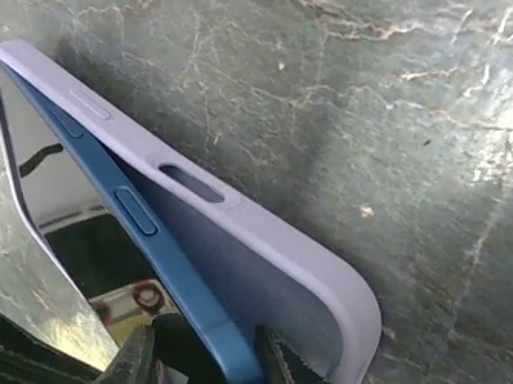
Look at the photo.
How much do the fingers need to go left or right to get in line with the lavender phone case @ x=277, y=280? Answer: 13 mm right
